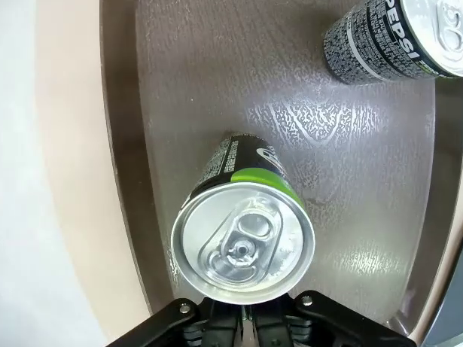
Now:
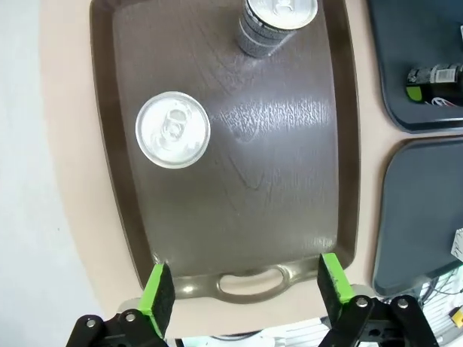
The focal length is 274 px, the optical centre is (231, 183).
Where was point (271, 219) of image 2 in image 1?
[334, 292]
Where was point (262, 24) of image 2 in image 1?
[417, 56]
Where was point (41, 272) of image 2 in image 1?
[48, 312]
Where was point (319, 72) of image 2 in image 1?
[422, 113]
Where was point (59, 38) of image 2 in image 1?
[63, 34]
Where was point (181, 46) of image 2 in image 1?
[240, 56]
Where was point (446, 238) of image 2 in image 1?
out of view
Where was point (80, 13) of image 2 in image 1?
[93, 0]
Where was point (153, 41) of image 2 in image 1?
[199, 44]
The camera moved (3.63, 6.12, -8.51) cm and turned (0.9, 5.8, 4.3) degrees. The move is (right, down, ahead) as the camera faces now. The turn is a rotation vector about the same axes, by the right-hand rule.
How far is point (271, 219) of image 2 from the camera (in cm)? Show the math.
Match in image 1: (334, 292)
Lens distortion: too large to triangulate
Estimated depth ≈ 33.8 cm
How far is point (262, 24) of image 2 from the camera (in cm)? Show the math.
Match in image 1: (417, 56)
Lens distortion: too large to triangulate
Estimated depth ≈ 17.3 cm
